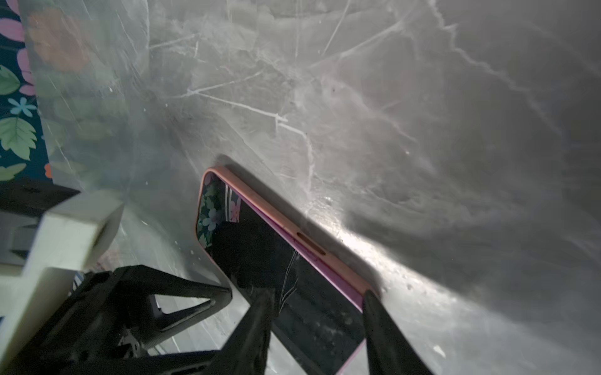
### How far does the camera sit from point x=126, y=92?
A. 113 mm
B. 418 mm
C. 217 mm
C. 217 mm

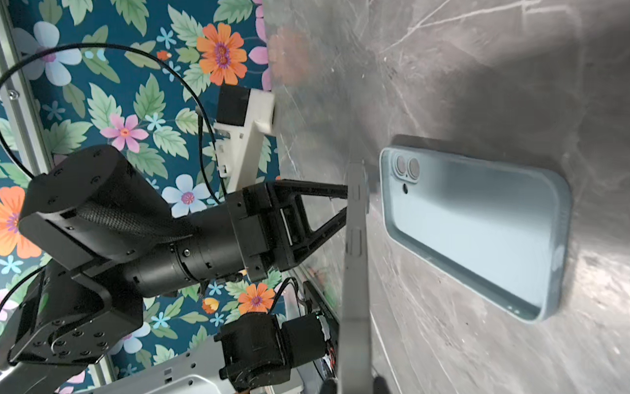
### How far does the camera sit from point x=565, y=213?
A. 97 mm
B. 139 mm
B. 139 mm

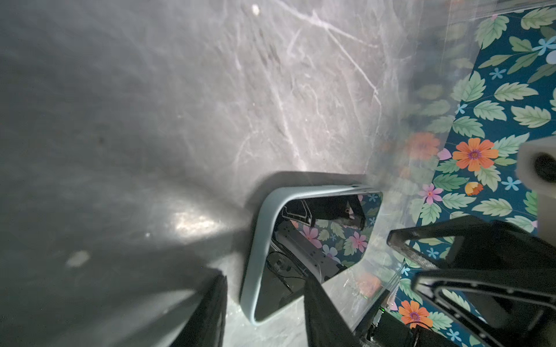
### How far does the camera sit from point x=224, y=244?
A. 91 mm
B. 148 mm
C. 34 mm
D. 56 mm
A. 91 mm

